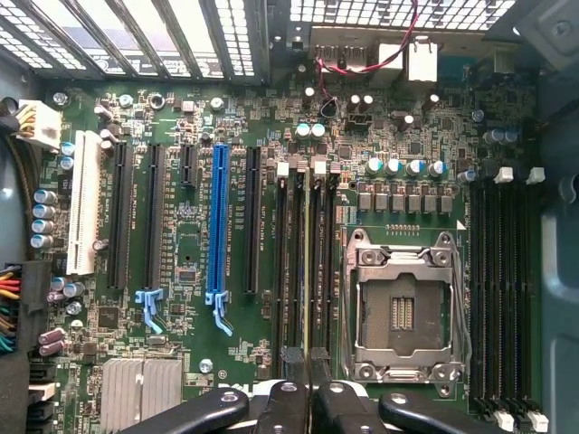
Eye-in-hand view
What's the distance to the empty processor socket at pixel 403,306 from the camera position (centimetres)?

22.4 centimetres

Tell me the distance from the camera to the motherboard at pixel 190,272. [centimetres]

22.1 centimetres

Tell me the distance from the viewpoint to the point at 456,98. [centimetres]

23.3 centimetres

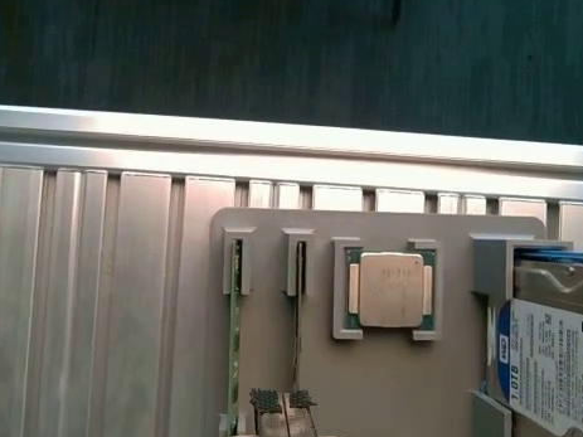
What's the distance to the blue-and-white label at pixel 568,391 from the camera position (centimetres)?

23.2 centimetres

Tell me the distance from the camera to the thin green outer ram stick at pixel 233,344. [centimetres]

28.2 centimetres

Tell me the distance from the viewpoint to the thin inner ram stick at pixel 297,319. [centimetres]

28.0 centimetres

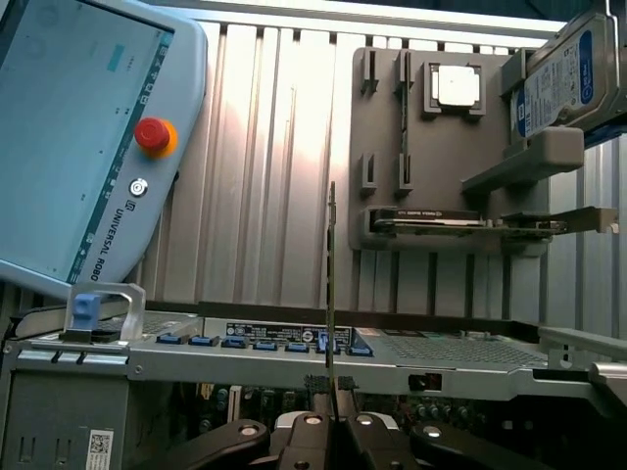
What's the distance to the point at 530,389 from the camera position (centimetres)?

24.2 centimetres

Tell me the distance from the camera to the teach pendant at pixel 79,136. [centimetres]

36.9 centimetres

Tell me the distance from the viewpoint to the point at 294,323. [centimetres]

37.7 centimetres

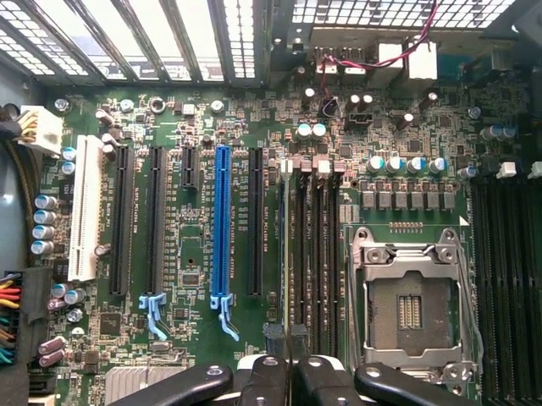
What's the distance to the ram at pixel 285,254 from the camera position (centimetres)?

20.4 centimetres

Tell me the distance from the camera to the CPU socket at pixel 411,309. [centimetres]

20.5 centimetres

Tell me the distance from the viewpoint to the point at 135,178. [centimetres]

21.1 centimetres

